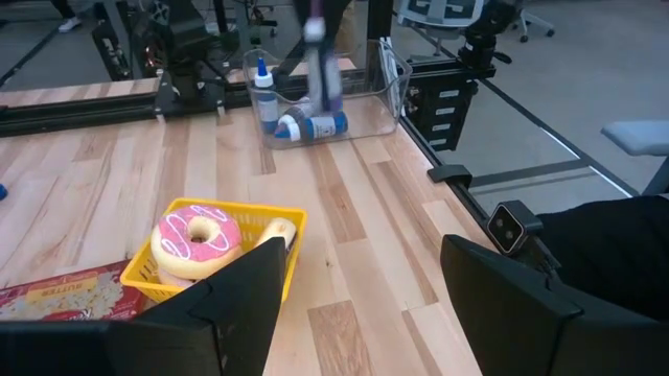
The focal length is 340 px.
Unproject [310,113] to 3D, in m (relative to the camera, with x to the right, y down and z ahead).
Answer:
(-0.041, -0.125, 0.541)

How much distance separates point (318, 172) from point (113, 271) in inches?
11.17

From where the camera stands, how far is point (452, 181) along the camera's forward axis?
495mm

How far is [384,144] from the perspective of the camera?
0.57 metres

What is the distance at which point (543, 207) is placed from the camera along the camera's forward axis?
1.67 meters

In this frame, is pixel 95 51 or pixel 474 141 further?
pixel 95 51

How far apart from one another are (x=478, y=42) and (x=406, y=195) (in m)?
0.46

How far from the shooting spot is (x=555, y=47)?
11.167 ft

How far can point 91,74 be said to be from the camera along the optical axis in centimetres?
281.9

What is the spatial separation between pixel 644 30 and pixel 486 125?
3.22 m

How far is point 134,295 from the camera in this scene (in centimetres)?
33.5

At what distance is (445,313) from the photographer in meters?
0.34

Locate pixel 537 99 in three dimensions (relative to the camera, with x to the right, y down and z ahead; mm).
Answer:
(1530, -698, 2555)

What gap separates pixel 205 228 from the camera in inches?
13.43

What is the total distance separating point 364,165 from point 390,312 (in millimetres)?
245

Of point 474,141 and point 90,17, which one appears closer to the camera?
point 474,141

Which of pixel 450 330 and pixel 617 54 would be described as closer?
pixel 450 330
